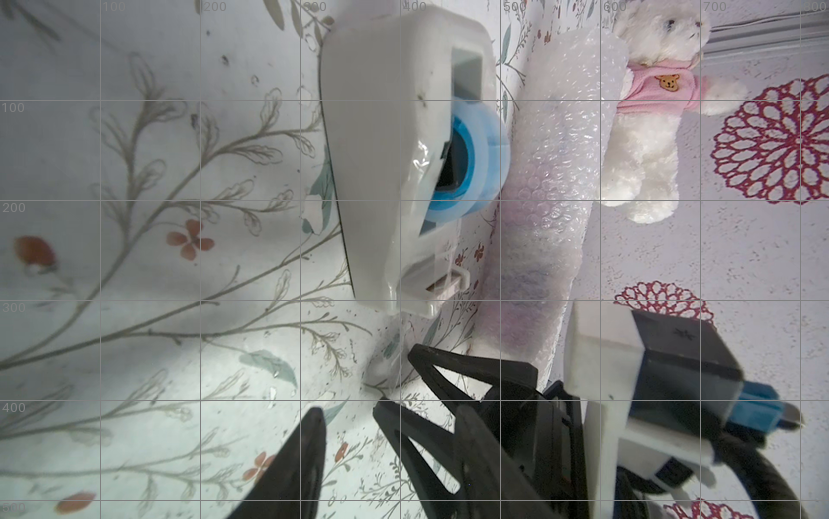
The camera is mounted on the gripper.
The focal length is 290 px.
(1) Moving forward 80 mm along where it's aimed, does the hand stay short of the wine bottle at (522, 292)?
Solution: Yes.
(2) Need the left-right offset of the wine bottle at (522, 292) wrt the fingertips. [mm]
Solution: 107 right
